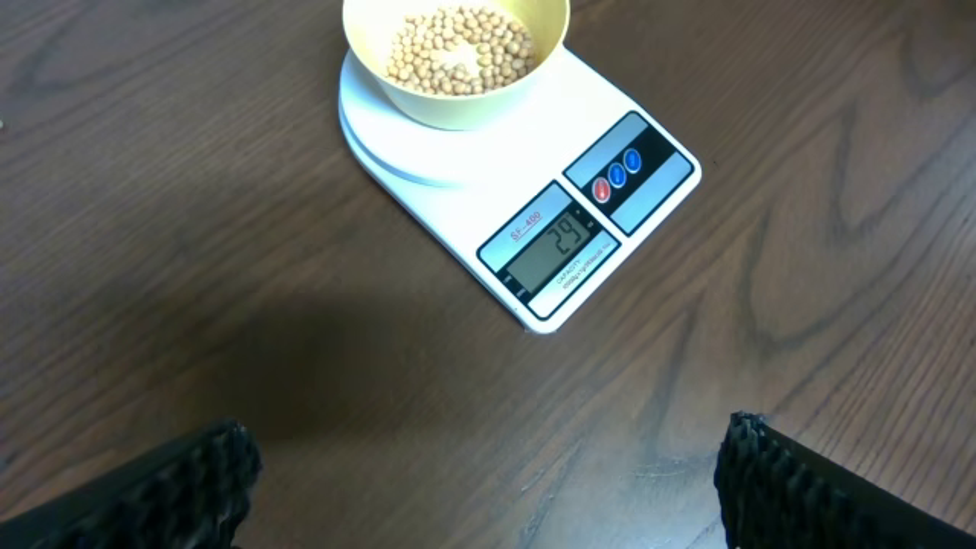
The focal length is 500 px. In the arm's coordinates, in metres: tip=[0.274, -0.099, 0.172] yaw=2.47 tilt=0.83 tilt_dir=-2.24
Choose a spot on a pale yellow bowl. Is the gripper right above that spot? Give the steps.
Pale yellow bowl: pixel (465, 112)
Spot straight below the gripper: (489, 462)
Offset right in the image ≈ -0.014 m
Offset up in the image ≈ 0.169 m
Image right, in the arm's axes = (cos(yaw), sin(yaw)) = (cos(2.47), sin(2.47)) = (-0.783, 0.622)
Image up, in the arm's axes = (-sin(yaw), cos(yaw)) = (-0.622, -0.783)
Move = offset right · image right + offset up · image up = -0.014 · (-0.783, 0.622) + 0.169 · (-0.622, -0.783) = (-0.094, -0.141) m
New position = tip + move = (0.274, -0.099) + (-0.094, -0.141) = (0.180, -0.240) m
Length of the move = √((-0.094)² + (-0.141)²) = 0.169 m
Lined up (within 0.02 m)? 0.169 ≥ 0.02, so no
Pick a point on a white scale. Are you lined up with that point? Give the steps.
White scale: pixel (543, 191)
Spot straight below the gripper: (489, 462)
Offset right in the image ≈ 0.030 m
Offset up in the image ≈ 0.149 m
Image right, in the arm's axes = (cos(yaw), sin(yaw)) = (cos(2.47), sin(2.47)) = (-0.783, 0.622)
Image up, in the arm's axes = (-sin(yaw), cos(yaw)) = (-0.622, -0.783)
Move = offset right · image right + offset up · image up = 0.030 · (-0.783, 0.622) + 0.149 · (-0.622, -0.783) = (-0.116, -0.098) m
New position = tip + move = (0.274, -0.099) + (-0.116, -0.098) = (0.158, -0.197) m
Length of the move = √((-0.116)² + (-0.098)²) = 0.152 m
Lined up (within 0.02 m)? 0.152 ≥ 0.02, so no
